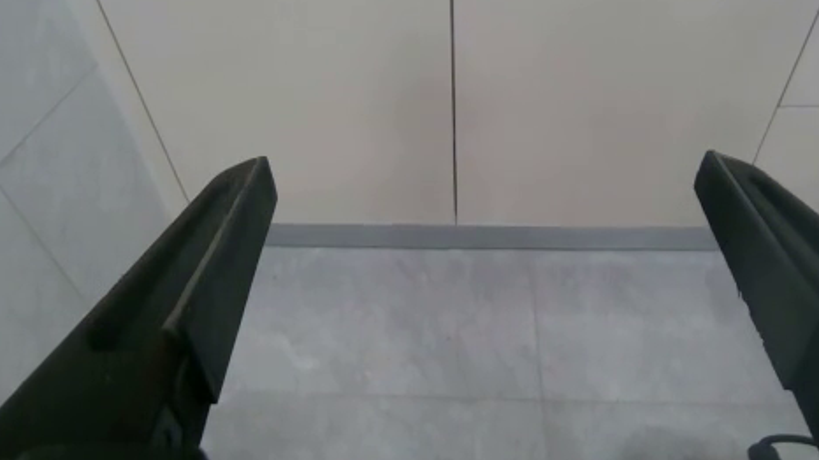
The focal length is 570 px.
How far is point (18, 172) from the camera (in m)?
0.583
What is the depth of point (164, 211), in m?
0.882
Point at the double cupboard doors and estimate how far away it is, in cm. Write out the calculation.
Location: (327, 53)
Endpoints: (122, 50), (798, 50)
Size in the image = 798 - 122 = 676 px
True size ≈ 83.4 cm
Distance from the camera = focal length * true size / size in the image = 570 * 83.4 / 676 = 70.3 cm
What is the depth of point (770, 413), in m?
0.801
